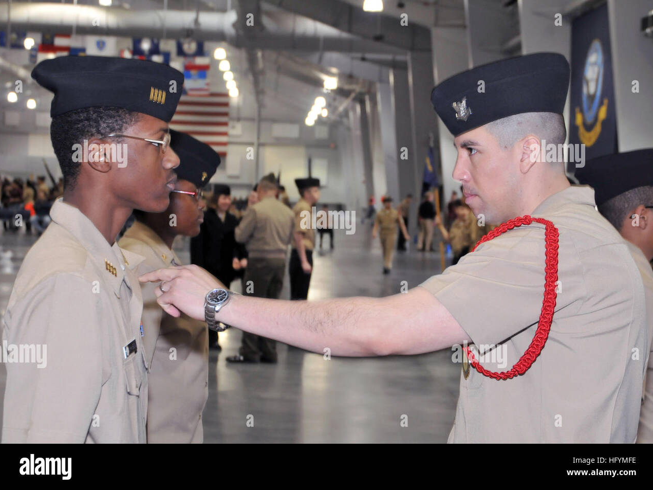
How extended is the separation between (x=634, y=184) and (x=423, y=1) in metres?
16.7

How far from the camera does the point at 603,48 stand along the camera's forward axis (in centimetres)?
1105

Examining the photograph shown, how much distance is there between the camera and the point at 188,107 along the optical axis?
34.1 m

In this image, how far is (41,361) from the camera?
4.51 ft

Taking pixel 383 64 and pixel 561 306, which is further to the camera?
pixel 383 64

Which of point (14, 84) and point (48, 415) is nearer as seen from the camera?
point (48, 415)

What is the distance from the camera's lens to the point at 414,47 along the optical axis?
69.6 feet

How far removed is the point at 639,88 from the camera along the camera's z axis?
950 centimetres

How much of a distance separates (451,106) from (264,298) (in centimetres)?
66

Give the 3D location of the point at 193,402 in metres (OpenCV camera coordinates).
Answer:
(-0.52, 0.62, 2.72)

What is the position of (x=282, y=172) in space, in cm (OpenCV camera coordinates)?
(-308, -511, 4872)

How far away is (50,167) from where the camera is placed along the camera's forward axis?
44627mm

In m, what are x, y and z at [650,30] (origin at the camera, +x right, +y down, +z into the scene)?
(4.27, -2.83, 9.11)

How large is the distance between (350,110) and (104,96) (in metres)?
40.8

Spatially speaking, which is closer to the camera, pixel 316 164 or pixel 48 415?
pixel 48 415

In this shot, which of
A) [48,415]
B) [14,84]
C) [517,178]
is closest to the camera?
[48,415]

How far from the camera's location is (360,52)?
21.7 m

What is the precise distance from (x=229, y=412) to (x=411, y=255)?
1568 cm

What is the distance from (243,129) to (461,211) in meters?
39.0

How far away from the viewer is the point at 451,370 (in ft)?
24.1

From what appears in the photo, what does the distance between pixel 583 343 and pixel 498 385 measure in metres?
0.21

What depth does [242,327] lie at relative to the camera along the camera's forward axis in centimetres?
147

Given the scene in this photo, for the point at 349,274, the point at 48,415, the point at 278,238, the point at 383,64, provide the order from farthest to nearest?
the point at 383,64 > the point at 349,274 > the point at 278,238 > the point at 48,415
